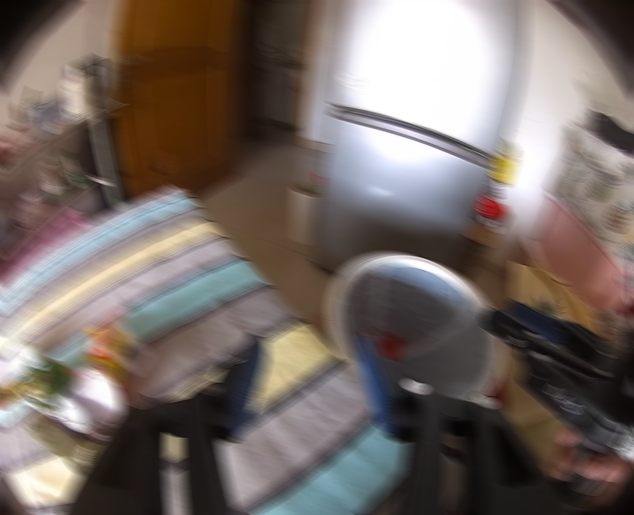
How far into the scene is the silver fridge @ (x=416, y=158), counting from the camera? 54.9 centimeters
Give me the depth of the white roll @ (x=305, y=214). 100.8 centimeters
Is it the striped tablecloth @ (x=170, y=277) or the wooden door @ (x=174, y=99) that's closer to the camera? the striped tablecloth
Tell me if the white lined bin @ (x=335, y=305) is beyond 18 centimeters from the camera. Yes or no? yes
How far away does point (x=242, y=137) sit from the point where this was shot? 247.9 centimeters
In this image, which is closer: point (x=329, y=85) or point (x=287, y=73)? point (x=329, y=85)
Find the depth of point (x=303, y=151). 223.3 centimeters
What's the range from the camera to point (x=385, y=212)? 69.5 centimeters
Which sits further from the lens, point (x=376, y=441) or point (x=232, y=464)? point (x=376, y=441)
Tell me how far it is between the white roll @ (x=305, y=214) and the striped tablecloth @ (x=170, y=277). 83.3 centimeters
